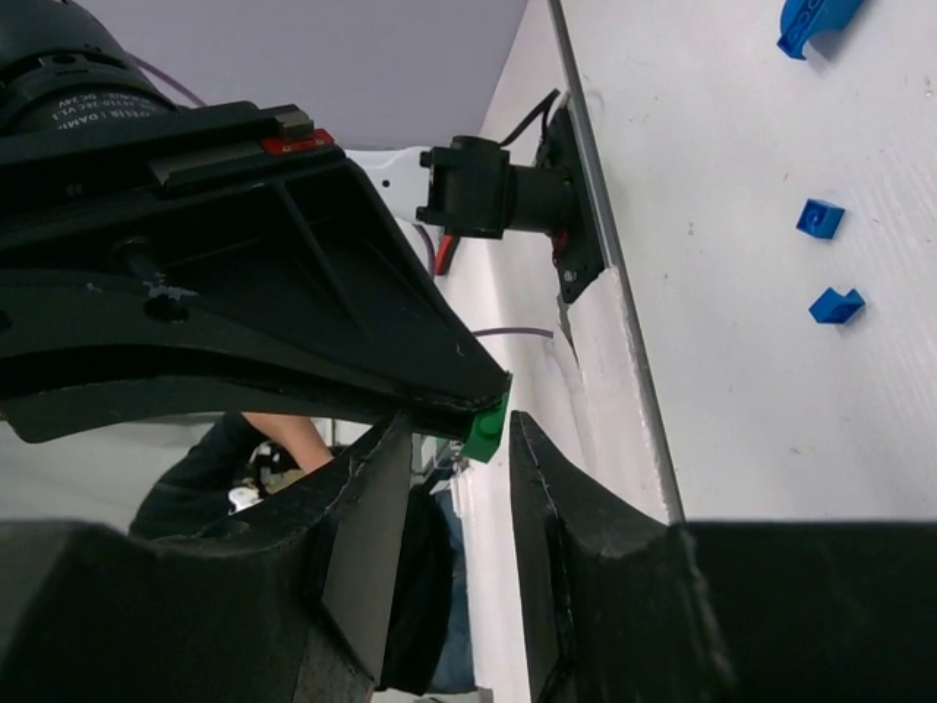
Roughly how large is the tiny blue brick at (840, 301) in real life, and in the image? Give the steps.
Actual span ≈ 2.2 cm
Edges: (819, 323), (853, 289)
Span in pixels = √((853 − 819)² + (323 − 289)²) = 48 px
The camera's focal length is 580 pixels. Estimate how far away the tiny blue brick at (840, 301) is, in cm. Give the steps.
Distance = focal length × actual span / span in pixels = 580 × 2.2 / 48 = 26.6 cm
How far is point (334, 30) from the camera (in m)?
0.704
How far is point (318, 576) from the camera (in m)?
0.069
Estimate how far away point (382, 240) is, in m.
0.159
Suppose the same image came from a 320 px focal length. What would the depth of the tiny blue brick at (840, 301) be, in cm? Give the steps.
Distance = focal length × actual span / span in pixels = 320 × 2.2 / 48 = 14.7 cm
